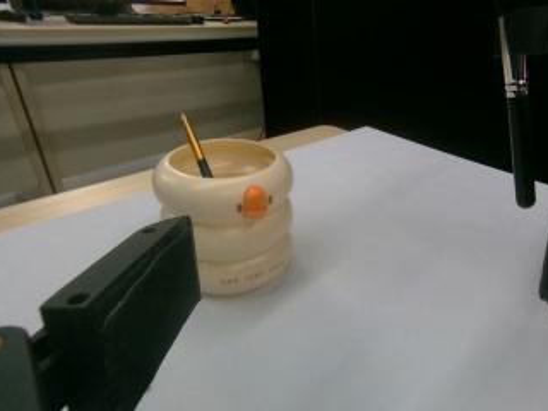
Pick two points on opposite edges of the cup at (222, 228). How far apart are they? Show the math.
Physical size ≈ 12.6 cm
Edge pixels: (222, 139), (222, 293)
Apparent size = 293 - 139 = 154 px
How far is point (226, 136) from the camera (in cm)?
183.5
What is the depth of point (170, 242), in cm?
8.0
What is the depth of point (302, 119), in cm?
156.1
